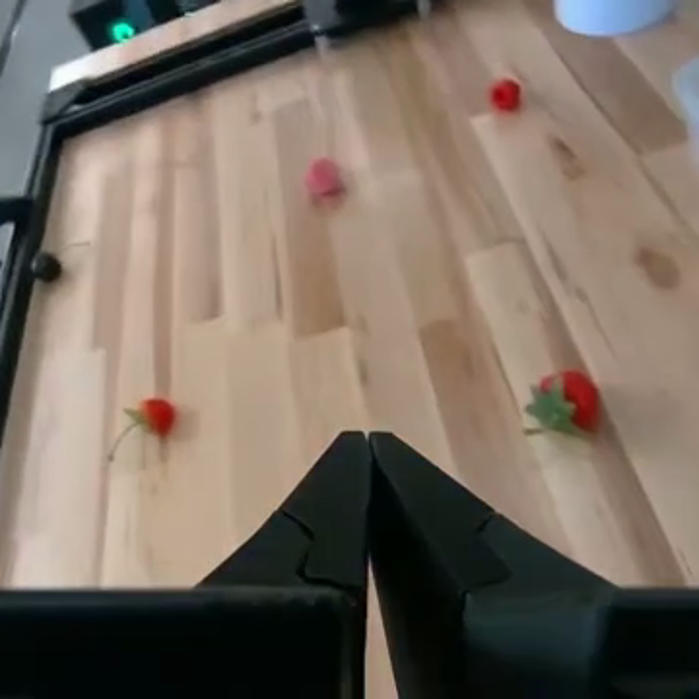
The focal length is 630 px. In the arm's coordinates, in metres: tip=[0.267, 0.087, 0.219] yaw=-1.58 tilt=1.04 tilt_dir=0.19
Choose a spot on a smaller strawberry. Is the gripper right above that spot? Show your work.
Smaller strawberry: pixel (152, 416)
Going straight down, the gripper lands at: (508, 693)
Error right in the image ≈ -0.202 m
Error up in the image ≈ 0.174 m
Image right, in the arm's axes = (cos(yaw), sin(yaw)) = (cos(-1.58), sin(-1.58)) = (-0.009, -1.000)
Image up, in the arm's axes = (-sin(yaw), cos(yaw)) = (1.000, -0.009)
Move = error right × image right + error up × image up = -0.202 × (-0.009, -1.000) + 0.174 × (1.000, -0.009) = (0.176, 0.200) m
Target = tip + move = (0.267, 0.087) + (0.176, 0.200) = (0.443, 0.287) m
Distance to move = √(0.176² + 0.200²) = 0.266 m
Lined up (within 0.02 m)? 0.266 ≥ 0.02, so no
